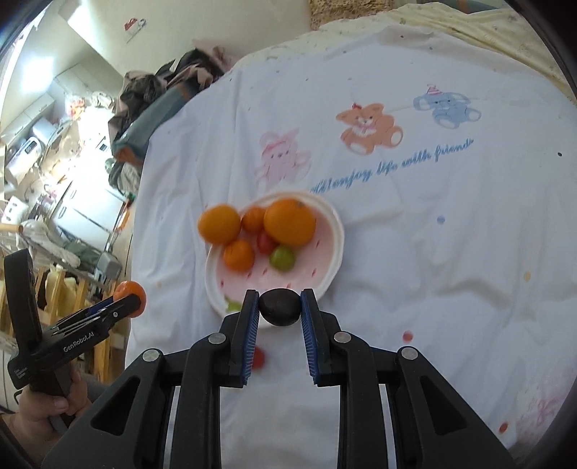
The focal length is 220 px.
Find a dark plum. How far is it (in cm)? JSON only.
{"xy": [280, 307], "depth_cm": 11.2}
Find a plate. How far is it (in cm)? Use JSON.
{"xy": [334, 249], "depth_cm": 24.5}
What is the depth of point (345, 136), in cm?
32.8
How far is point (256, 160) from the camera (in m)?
0.413
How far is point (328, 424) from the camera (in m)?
0.153
